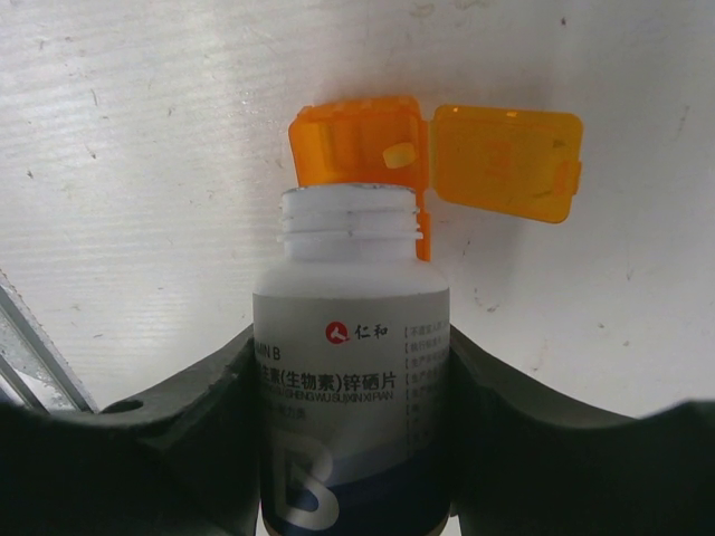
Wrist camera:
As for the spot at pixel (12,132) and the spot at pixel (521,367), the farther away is the spot at pixel (521,367).
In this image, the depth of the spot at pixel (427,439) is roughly 100 mm.
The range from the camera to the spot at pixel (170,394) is 79 mm.
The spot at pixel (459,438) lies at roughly 99 mm from the camera.
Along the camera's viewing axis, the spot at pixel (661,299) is 173 mm out.
